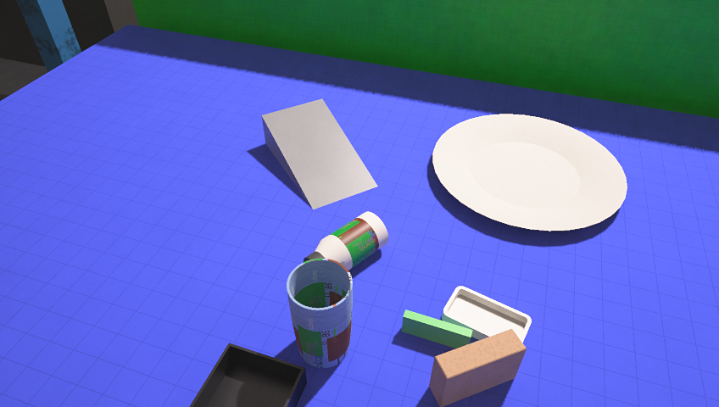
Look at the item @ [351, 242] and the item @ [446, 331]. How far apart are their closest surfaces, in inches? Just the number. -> 3.1
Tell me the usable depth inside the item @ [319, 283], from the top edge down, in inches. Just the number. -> 3.4
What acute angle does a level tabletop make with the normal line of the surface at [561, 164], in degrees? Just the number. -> 90
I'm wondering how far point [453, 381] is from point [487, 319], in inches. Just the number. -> 4.2
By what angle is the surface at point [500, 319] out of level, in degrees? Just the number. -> 0
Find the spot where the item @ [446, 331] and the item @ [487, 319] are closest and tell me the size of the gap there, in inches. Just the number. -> 0.4
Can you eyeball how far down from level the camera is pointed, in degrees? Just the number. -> 42
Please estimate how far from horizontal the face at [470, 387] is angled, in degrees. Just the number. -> 90
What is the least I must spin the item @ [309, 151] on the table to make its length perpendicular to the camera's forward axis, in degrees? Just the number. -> 61
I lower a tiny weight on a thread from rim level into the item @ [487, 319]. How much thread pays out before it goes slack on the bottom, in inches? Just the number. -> 0.4
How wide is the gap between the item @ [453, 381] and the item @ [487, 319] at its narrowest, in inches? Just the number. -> 0.3
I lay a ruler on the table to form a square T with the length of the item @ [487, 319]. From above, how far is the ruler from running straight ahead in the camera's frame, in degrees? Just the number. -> 32
